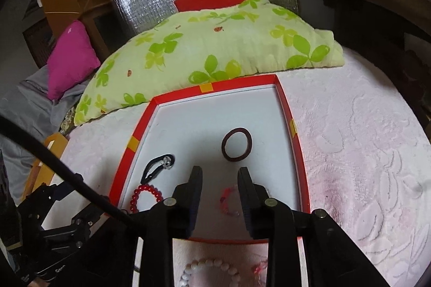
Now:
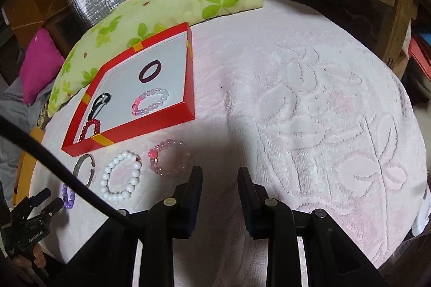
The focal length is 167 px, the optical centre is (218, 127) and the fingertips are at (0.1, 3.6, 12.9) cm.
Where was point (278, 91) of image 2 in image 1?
[372, 209]
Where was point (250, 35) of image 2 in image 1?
[346, 116]
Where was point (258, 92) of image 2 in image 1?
[358, 210]
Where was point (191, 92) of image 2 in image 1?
[307, 204]
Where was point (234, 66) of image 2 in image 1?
[339, 169]
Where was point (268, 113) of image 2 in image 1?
[363, 234]
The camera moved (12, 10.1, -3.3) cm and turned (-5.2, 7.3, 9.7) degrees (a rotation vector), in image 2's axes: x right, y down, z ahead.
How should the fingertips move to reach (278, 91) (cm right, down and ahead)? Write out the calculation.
In image 1: (372, 209)
Lens distortion: too large to triangulate
Estimated depth: about 18.3 cm
Right of the camera: about 7.0 cm
Down from the camera: about -4.2 cm
Offset = (right, down, depth) - fingertips = (7.0, -4.2, 18.3) - (0.1, 3.6, 12.9) = (6.9, -7.8, 5.4) cm
Between the fingers? no
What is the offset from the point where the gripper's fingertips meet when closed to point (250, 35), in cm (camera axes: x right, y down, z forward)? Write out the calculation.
In image 1: (346, 116)
Lens distortion: too large to triangulate
Estimated depth: about 27.3 cm
Right of the camera: about 5.9 cm
Down from the camera: about -17.3 cm
Offset = (right, down, depth) - fingertips = (5.9, -17.3, 27.3) - (0.1, 3.6, 12.9) = (5.8, -20.9, 14.4) cm
Between the fingers? no
